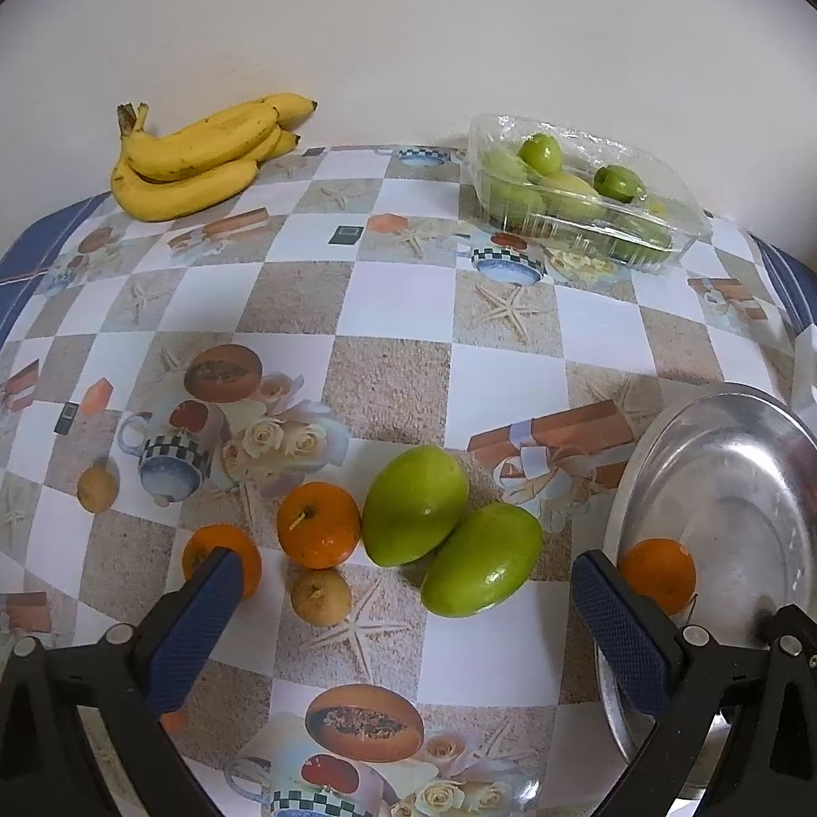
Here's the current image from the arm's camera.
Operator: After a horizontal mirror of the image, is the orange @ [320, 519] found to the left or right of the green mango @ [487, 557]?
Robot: right
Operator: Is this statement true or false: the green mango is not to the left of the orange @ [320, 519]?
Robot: true
